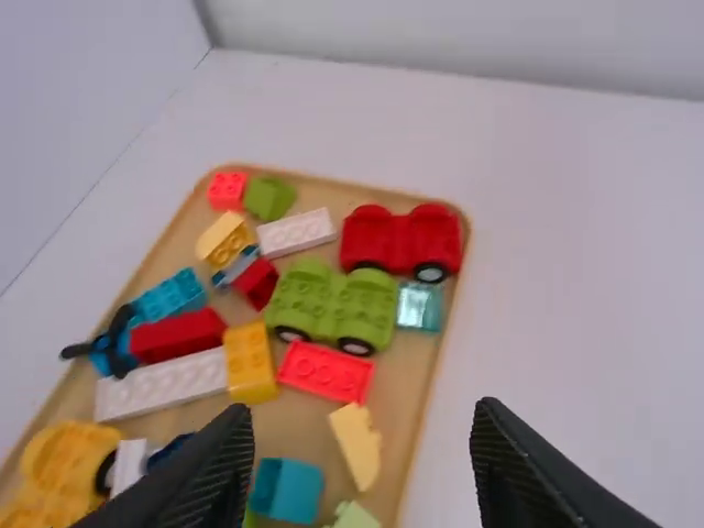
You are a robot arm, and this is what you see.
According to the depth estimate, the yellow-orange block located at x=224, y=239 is 14 in from the camera.
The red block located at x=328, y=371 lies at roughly 12 in from the camera.
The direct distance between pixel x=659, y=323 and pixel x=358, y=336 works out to 9 in.
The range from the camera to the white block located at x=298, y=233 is 15 in.
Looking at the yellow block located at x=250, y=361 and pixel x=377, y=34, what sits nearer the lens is the yellow block located at x=250, y=361.
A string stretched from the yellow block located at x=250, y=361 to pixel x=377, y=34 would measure 16 in.
